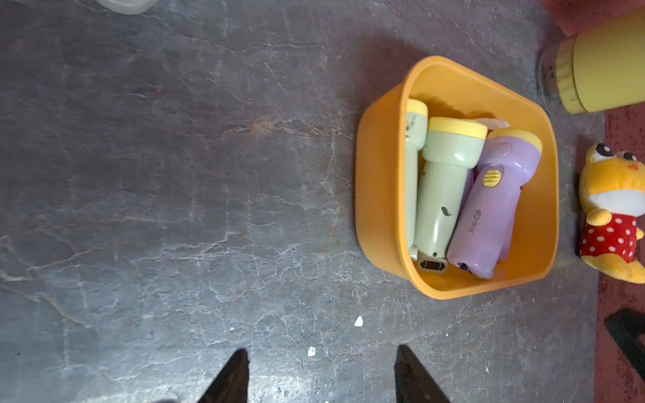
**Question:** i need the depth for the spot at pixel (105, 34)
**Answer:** Along the camera's viewing axis, the spot at pixel (105, 34) is 15.4 cm out.

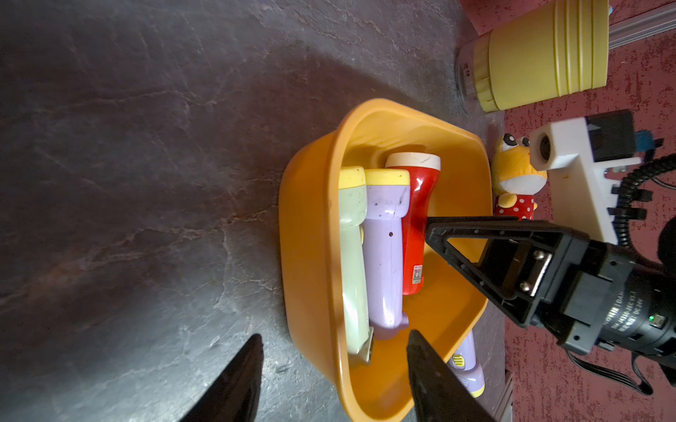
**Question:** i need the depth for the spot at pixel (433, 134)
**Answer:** Along the camera's viewing axis, the spot at pixel (433, 134) is 18.6 cm out.

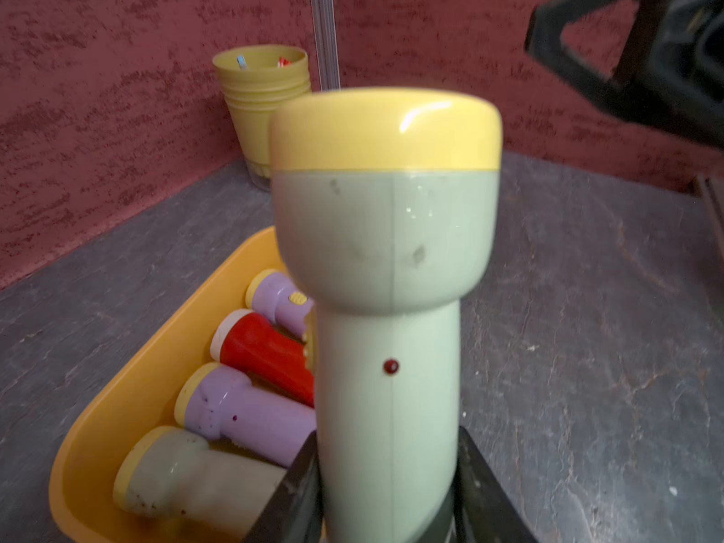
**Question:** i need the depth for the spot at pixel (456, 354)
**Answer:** Along the camera's viewing axis, the spot at pixel (456, 354) is 6.3 cm out.

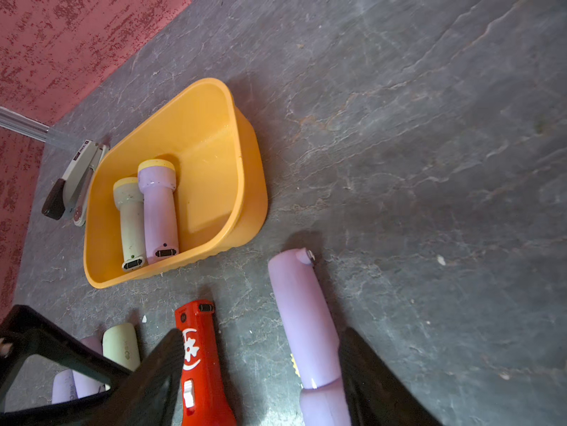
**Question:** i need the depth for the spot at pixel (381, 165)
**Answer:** Along the camera's viewing axis, the spot at pixel (381, 165) is 20.7 cm out.

